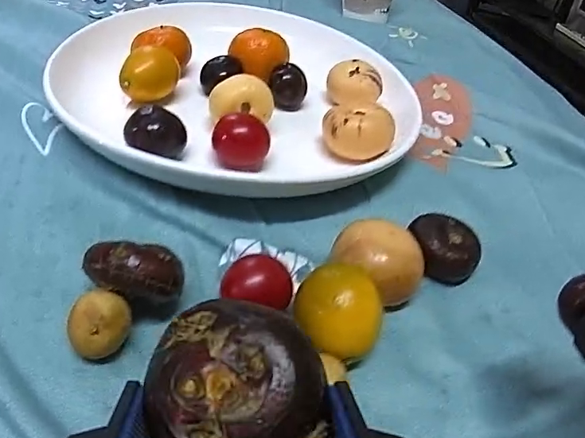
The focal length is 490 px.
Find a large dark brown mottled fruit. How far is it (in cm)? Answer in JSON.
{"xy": [235, 392], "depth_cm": 10.5}
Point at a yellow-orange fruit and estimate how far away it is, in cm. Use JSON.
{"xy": [339, 310], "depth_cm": 19.0}
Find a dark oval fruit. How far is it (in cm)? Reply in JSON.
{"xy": [134, 273], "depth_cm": 19.1}
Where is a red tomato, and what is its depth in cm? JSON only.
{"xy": [255, 281], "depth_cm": 20.4}
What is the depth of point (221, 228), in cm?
24.8
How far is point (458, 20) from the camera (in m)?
0.513
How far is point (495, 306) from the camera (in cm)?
23.8
